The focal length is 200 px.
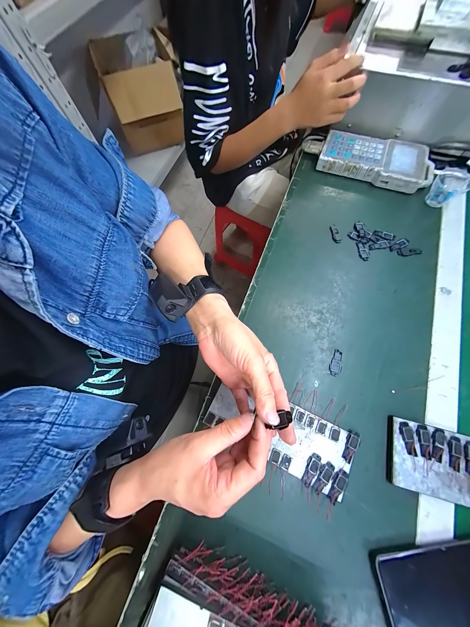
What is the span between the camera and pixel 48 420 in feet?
0.575

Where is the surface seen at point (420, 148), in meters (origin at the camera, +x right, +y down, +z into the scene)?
(0.384, -0.341, 0.419)

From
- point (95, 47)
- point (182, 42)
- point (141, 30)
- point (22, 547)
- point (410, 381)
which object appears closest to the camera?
point (22, 547)

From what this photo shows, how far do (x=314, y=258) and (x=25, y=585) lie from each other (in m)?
0.513

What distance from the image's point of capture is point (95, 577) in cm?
37.4

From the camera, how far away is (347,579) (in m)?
0.235

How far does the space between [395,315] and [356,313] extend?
6.4cm

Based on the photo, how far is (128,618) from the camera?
9.20 inches

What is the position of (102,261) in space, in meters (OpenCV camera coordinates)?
(-0.132, -0.052, 0.202)

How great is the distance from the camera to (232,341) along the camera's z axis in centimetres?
21.7

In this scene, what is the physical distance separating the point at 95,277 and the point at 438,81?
627mm

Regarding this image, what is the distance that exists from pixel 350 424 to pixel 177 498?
9.38 inches

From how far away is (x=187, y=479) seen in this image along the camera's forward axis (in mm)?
177

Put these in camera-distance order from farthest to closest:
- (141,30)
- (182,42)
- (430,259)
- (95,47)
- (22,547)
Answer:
(95,47), (141,30), (182,42), (430,259), (22,547)

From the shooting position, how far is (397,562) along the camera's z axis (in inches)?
9.22

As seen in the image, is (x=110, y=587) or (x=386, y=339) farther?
(x=110, y=587)

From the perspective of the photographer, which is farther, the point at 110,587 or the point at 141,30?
the point at 141,30

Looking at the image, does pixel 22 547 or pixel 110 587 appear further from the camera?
pixel 110 587

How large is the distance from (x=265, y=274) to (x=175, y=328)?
21.1 centimetres

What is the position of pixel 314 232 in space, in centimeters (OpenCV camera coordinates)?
(15.4, -15.6, 39.4)

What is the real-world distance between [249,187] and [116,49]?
1.040 metres

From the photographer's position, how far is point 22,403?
0.541 feet

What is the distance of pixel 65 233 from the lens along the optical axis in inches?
7.04
